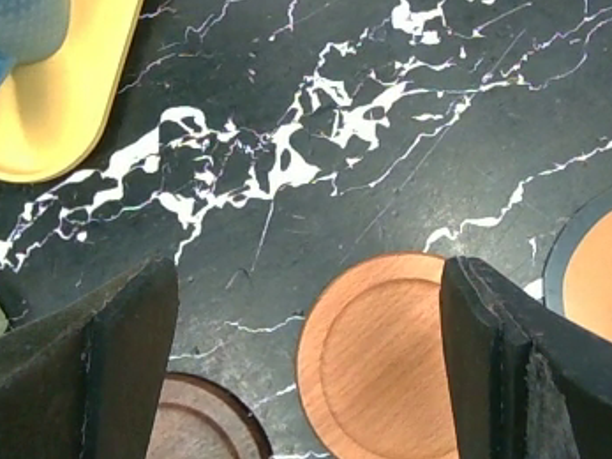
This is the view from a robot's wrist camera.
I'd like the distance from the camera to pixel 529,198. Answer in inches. ~11.0 in
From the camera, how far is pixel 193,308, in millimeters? ~295 mm
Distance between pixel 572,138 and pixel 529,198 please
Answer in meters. ~0.031 m
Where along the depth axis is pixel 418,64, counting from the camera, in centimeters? ~29.4 cm
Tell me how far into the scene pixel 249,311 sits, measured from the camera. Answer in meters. ~0.291 m
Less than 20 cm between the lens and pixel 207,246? no
